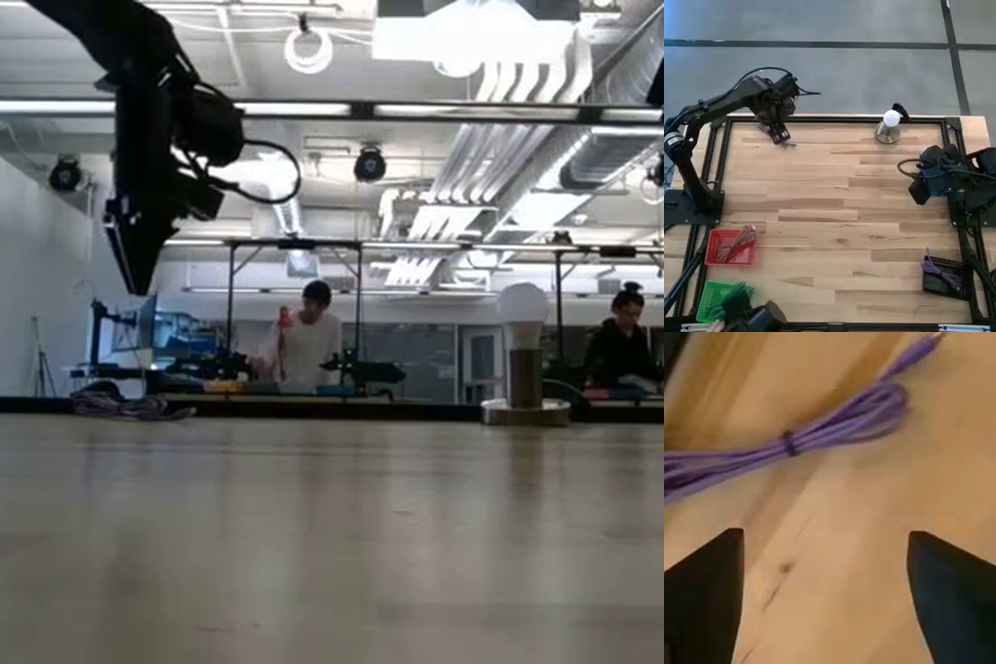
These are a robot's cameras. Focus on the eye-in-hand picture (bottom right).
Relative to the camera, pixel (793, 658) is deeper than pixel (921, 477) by 4.7 cm.
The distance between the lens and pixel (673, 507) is 25.8 cm.
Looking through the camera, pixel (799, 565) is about 26.1 cm away.
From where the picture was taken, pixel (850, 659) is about 27.9 cm away.
